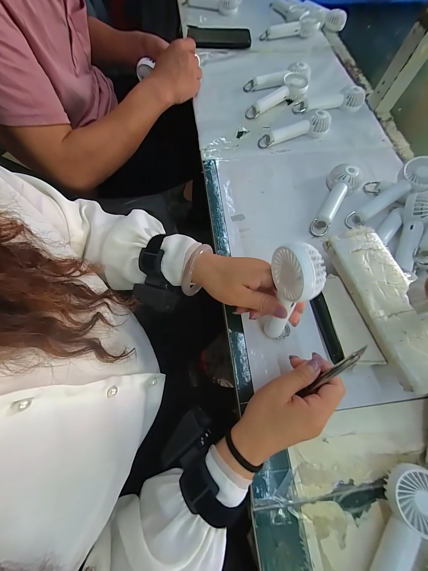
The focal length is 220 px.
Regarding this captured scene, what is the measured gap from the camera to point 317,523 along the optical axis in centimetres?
24.1

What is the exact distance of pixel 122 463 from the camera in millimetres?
192

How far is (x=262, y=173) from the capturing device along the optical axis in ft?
1.41

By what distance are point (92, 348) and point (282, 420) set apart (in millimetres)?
190

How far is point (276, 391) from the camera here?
23.2 centimetres

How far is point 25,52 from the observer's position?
13.19 inches

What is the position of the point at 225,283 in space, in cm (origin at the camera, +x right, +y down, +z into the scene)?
(1.3, -0.2, 25.6)

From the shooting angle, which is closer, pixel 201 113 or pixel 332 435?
pixel 332 435

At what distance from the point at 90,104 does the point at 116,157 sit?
0.21 metres

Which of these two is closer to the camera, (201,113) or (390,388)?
(390,388)

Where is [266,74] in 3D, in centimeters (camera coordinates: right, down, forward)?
(12.3, -50.0, 52.9)

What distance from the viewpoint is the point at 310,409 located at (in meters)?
0.22

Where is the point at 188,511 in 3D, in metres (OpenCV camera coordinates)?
(-0.024, 0.216, 0.215)

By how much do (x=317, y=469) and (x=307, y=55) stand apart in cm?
91.2

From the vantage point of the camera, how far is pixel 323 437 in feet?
0.89

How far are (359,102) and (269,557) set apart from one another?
0.79 m

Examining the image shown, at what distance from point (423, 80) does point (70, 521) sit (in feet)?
4.42

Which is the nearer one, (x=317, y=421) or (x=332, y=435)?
(x=317, y=421)

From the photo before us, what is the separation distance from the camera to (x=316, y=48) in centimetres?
63.4

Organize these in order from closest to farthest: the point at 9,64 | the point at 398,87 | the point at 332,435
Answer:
the point at 332,435 → the point at 9,64 → the point at 398,87

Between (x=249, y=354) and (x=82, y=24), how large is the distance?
0.78 m

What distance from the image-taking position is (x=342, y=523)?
0.24 metres

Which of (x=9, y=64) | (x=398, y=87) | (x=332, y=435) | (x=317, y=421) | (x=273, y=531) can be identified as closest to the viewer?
(x=317, y=421)
